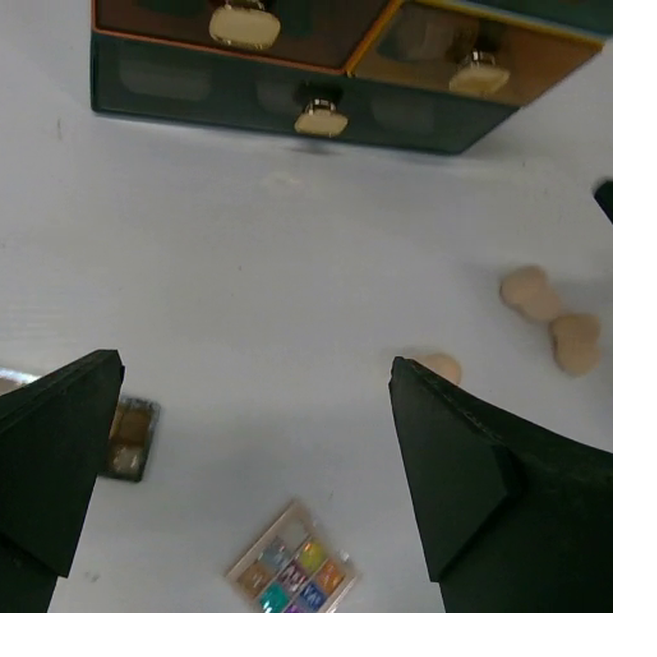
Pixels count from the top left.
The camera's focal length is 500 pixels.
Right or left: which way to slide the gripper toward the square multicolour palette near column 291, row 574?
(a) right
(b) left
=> (a) right
